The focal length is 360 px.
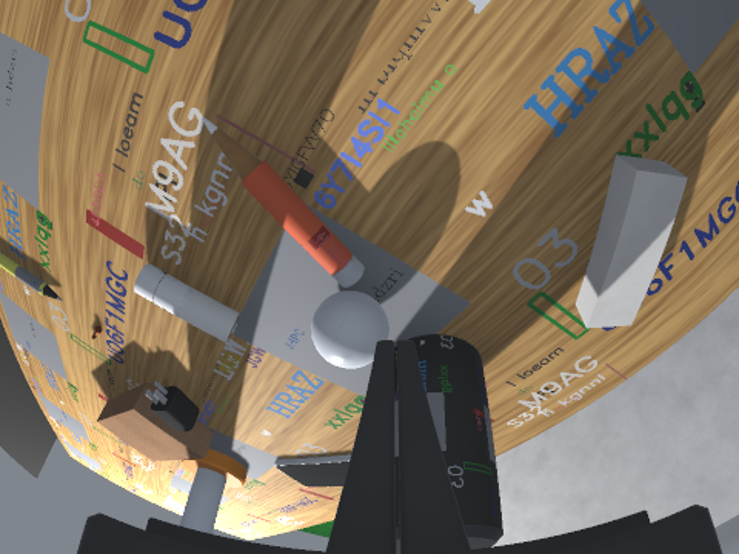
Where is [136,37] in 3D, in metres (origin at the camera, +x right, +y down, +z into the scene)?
(-0.116, -0.116, 0.122)

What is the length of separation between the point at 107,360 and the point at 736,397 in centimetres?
82.9

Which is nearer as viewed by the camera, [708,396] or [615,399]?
[708,396]

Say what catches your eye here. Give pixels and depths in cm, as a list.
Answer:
- phone (316, 470): 35.4 cm
- charger (173, 407): 27.9 cm
- battery (187, 302): 20.0 cm
- can (459, 433): 15.8 cm
- marker (290, 210): 15.9 cm
- ball (348, 328): 17.1 cm

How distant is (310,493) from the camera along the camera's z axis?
43.5 centimetres

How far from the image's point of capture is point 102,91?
139mm

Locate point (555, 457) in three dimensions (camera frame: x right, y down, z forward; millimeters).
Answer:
(367, 366, 589)

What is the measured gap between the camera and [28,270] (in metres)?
0.231

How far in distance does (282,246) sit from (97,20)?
6.61 inches

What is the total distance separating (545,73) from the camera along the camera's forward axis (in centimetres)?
12.1

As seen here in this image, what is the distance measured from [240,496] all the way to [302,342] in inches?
18.07

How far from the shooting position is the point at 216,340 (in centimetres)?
24.5

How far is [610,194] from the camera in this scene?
14.5 centimetres

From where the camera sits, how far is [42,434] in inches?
23.89

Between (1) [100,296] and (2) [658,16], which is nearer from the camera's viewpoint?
(2) [658,16]

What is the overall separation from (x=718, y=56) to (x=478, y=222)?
162 millimetres

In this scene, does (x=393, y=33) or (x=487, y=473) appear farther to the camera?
(x=487, y=473)

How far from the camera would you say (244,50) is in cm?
12.8
